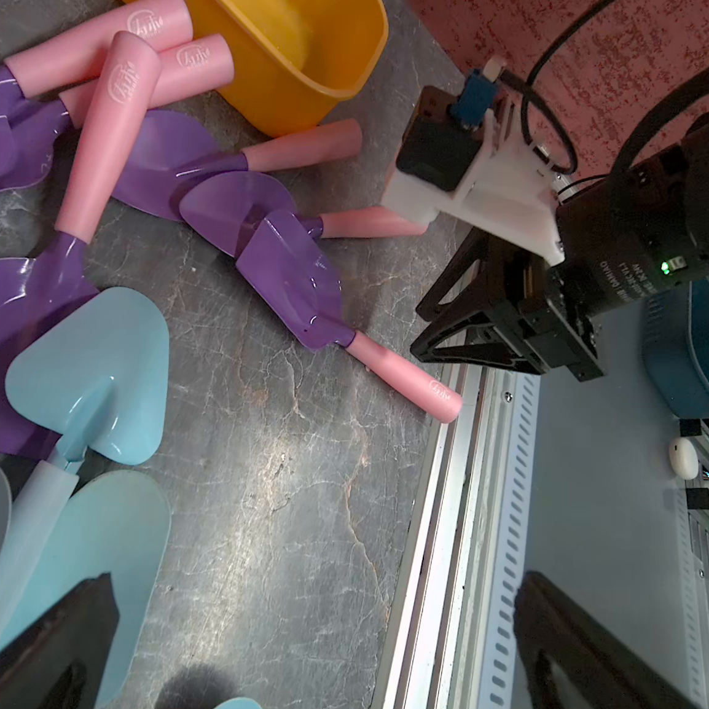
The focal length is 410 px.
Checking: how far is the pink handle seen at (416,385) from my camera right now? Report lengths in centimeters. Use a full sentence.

The z-distance from the camera to the pink handle seen at (416,385) is 31.9 cm.

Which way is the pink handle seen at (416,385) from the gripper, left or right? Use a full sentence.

In this image, the pink handle seen at (416,385) sits on the gripper's right.

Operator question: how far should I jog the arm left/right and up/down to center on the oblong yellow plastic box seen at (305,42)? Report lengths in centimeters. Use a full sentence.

To center the oblong yellow plastic box seen at (305,42) on the tool axis, the gripper moves 0.5 cm left and 16.0 cm up.

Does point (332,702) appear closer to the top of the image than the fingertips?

No.

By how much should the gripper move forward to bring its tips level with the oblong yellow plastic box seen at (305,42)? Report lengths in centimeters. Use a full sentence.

Along the gripper's pointing direction, the oblong yellow plastic box seen at (305,42) lies ahead of the fingertips by 39.7 cm.

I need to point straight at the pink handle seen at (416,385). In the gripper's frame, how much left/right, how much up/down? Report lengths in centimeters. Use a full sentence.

The in-plane displacement from the gripper axis to the pink handle seen at (416,385) amounts to 8.1 cm right and 7.2 cm down.

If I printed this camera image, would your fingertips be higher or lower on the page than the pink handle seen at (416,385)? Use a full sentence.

The fingertips are lower in the camera image.

